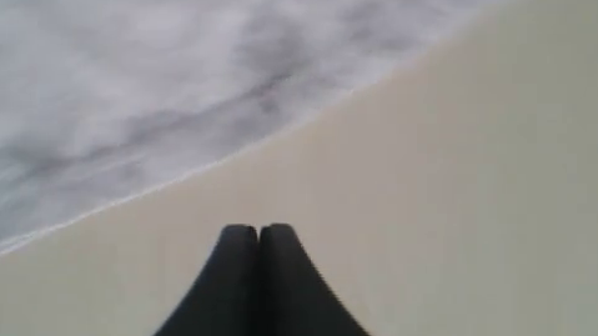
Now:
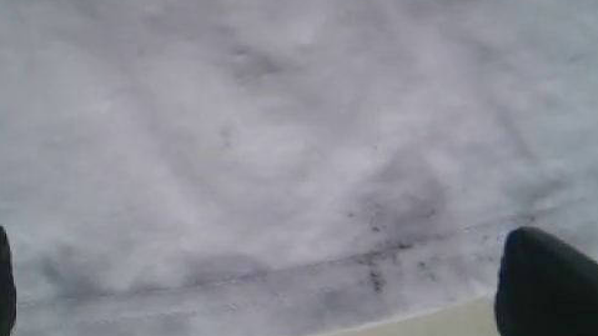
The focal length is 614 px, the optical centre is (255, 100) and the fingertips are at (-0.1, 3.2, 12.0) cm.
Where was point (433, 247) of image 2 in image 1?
[301, 71]
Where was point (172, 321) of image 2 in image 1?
[131, 168]
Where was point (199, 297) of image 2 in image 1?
[144, 147]
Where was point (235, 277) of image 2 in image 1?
[165, 126]
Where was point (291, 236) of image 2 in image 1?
[198, 88]
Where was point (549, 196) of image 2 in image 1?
[372, 15]
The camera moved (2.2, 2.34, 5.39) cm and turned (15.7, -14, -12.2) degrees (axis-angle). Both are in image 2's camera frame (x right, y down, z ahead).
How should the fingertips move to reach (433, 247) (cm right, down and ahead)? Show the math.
Same point in image 1: (301, 71)
Lens distortion: small, but the shift is too small to rely on once the turn is undone
Estimated depth ~ 19.1 cm
Right of the camera = (x - centre x) * depth / focal length = (433 - 255) * 19.1 / 614 = 5.5 cm
Down from the camera = (y - centre y) * depth / focal length = (247 - 100) * 19.1 / 614 = 4.6 cm
From the fingertips = (right, down, depth) - fingertips = (5.5, 4.6, 19.1) - (-0.1, 3.2, 12.0) = (5.6, 1.4, 7.1) cm
Between the fingers? no
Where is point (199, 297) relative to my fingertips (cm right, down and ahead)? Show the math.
Same point in image 1: (144, 147)
Lens distortion: small
Without the rotation = (144, 147) rotated by (-15.7, 14, 12.2) degrees = (267, 312)
Shift in x = 267 - 199 = 68 px
Pixels from centre = 267 - 255 = 12 px
Depth = (focal length * move right - pixels from centre * move ahead) / shift = (614 * 2.2 - 12 * 5.39) / 68 = (1350.8 - 64.68) / 68 = 1286.12 / 68 = 18.9 cm
Right of the camera = (x - centre x) * depth / focal length = (199 - 255) * 18.9 / 614 = -1.7 cm
Down from the camera = (y - centre y) * depth / focal length = (297 - 100) * 18.9 / 614 = 6.1 cm
From the fingertips = (right, down, depth) - fingertips = (-1.7, 6.1, 18.9) - (-0.1, 3.2, 12.0) = (-1.6, 2.9, 6.9) cm
Between the fingers? no
